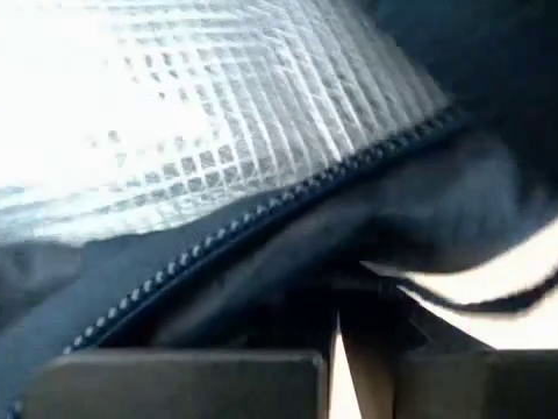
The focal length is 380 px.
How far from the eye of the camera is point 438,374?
0.04 m

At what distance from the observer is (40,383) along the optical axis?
0.118ft

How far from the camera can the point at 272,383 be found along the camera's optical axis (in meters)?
0.03

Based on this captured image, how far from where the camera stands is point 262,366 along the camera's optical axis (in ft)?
0.11

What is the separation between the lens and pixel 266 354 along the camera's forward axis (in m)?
0.04

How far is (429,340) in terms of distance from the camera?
0.06m

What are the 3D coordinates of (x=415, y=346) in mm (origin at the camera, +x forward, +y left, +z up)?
(58, -22, -22)

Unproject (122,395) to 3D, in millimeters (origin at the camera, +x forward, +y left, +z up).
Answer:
(35, 14, -17)

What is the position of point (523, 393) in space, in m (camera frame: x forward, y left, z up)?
(0.033, -0.023, -0.017)

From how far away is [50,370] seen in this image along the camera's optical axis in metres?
0.04

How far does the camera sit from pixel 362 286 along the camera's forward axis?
8.3cm

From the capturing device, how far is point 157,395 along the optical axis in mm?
35
